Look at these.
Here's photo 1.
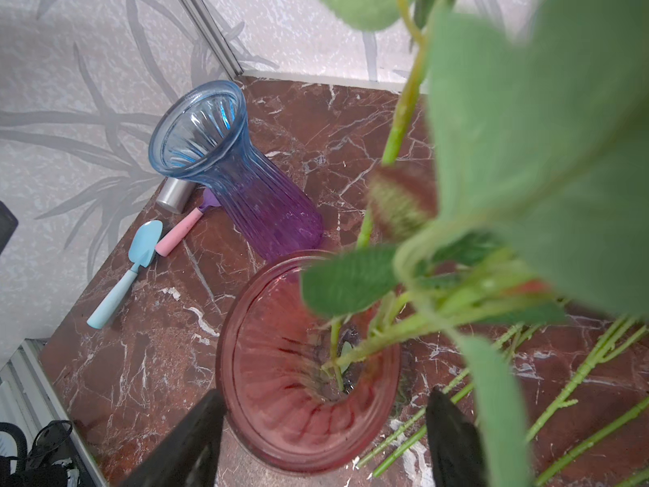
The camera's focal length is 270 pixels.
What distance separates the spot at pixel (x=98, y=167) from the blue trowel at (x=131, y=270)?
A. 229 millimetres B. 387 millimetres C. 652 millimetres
A
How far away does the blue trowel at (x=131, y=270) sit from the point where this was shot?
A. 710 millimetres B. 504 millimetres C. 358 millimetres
B
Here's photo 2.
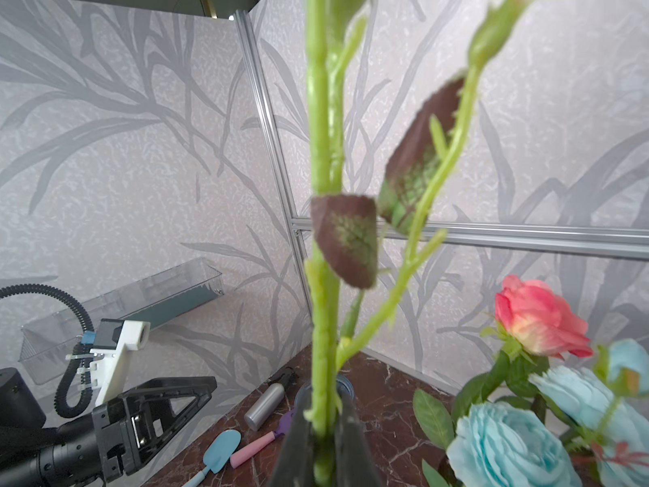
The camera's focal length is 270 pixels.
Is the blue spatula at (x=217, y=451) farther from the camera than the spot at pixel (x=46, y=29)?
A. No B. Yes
B
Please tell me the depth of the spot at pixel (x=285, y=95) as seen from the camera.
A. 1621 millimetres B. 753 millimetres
B
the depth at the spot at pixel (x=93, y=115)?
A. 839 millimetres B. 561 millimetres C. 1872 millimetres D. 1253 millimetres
B
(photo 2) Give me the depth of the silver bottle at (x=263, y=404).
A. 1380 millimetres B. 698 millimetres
B
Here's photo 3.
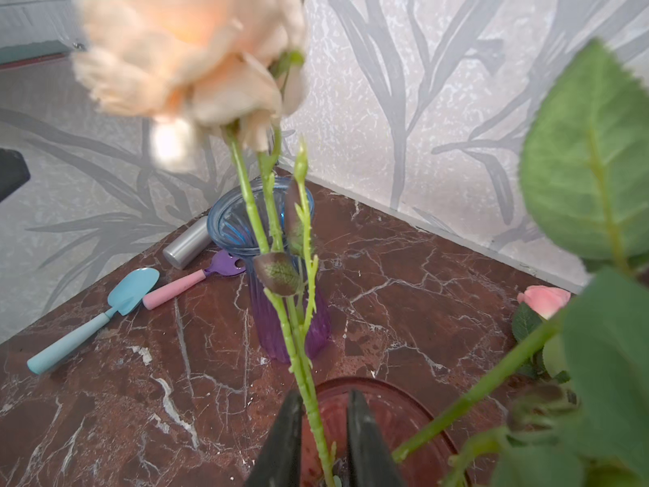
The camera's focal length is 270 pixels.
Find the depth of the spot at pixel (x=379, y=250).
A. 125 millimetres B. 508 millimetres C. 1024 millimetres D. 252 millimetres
B
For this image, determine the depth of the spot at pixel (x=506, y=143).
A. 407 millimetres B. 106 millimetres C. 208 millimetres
A
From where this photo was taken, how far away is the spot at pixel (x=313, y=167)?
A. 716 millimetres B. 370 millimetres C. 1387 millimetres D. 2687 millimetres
A
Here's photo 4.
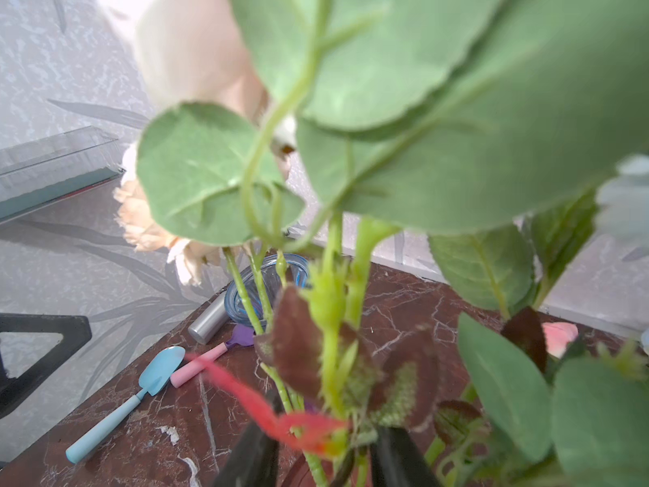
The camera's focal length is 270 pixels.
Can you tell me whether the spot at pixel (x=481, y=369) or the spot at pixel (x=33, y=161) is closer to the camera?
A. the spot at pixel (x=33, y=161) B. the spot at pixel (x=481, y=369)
B
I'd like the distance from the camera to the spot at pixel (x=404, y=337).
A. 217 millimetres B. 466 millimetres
B
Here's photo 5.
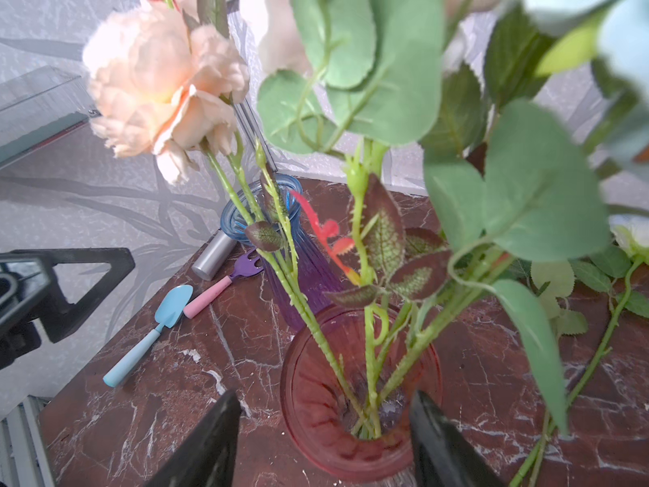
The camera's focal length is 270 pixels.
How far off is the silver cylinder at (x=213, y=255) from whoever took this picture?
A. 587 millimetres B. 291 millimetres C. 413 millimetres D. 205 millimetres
A
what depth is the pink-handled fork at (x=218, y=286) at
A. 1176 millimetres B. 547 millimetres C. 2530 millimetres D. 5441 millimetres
B
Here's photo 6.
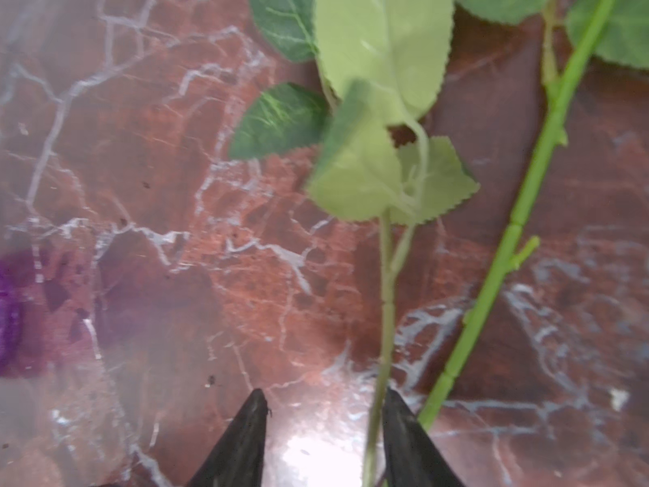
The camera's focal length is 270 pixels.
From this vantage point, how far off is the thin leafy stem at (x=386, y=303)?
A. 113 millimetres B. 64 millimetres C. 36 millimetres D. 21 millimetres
A
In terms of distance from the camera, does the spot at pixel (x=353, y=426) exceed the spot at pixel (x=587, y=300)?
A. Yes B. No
A
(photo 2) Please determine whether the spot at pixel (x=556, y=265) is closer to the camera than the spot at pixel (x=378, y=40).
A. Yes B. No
A
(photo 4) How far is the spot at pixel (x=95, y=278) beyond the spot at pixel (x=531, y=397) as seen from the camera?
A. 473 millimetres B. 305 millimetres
A
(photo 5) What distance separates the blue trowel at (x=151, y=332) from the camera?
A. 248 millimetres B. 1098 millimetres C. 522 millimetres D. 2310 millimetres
C
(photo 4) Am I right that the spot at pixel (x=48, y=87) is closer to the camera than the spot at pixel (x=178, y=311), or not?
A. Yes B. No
A
